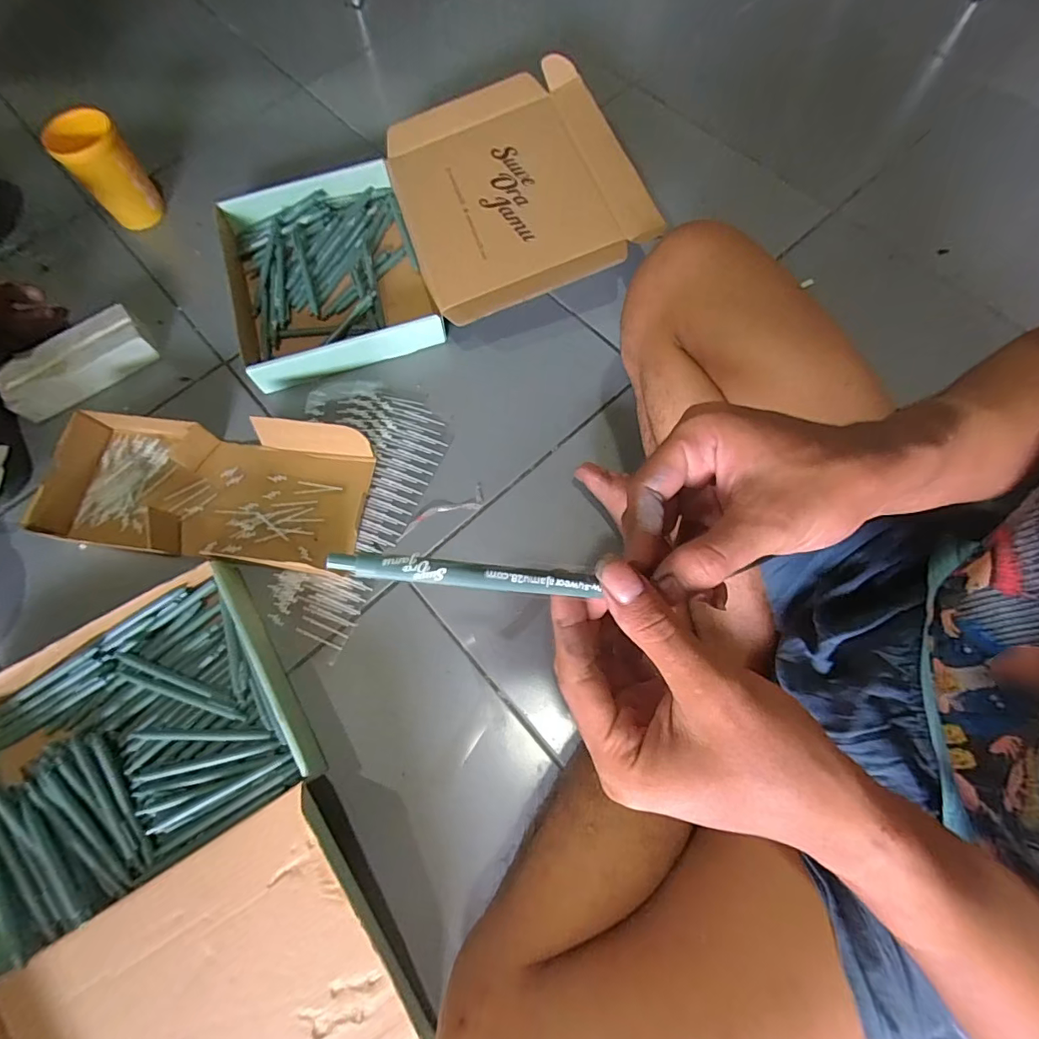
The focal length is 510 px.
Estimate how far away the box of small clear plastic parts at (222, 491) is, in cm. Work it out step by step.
Endpoints: (50, 464), (366, 502)
Real span ≈ 38.5 cm
Apparent span = sqrt((366 - 50)^2 + (502 - 464)^2) = 318 px
Depth = focal length * real span / apparent span = 510 * 38.5 / 318 = 61.7 cm
